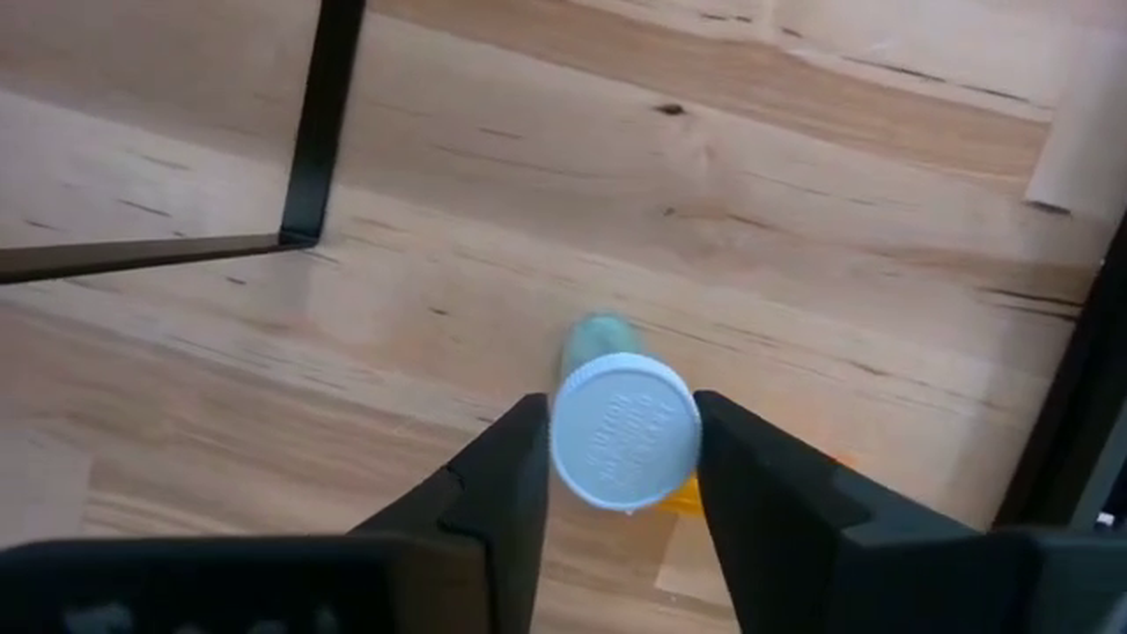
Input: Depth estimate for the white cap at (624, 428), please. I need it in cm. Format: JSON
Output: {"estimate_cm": 9.5}
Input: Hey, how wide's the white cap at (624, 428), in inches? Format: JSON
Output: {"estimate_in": 1.0}
